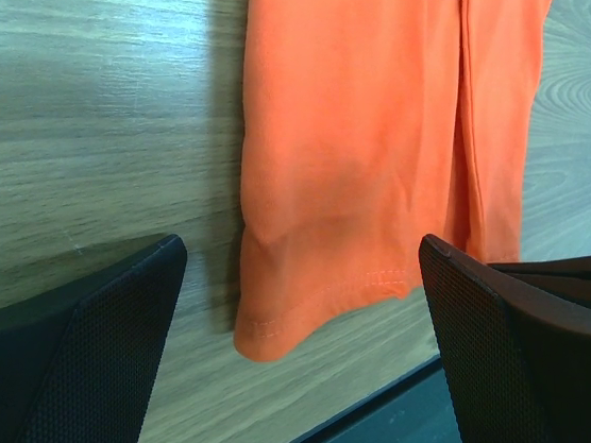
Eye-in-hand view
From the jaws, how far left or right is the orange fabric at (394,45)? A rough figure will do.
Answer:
Right by 4 cm.
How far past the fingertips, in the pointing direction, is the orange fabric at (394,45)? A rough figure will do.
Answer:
9 cm.
